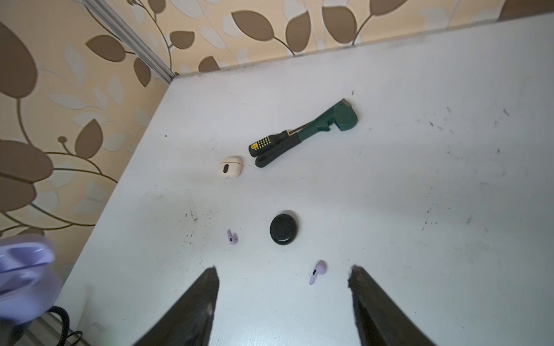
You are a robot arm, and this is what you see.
What depth does the camera see the black-and-yellow screwdriver at pixel <267, 143> at? I need it in millimetres. Digits only.
=> 409
How distant is the black-and-yellow screwdriver at pixel <267, 143> from pixel <457, 311>? I need it in millimetres. Digits only.
=> 366
Depth of the green wrench at pixel <324, 125> from the viewer? I need it in millimetres. Digits only.
=> 389
Is it the cream case at pixel <230, 167> or pixel <486, 182> that's closer to the camera?
=> pixel <486, 182>
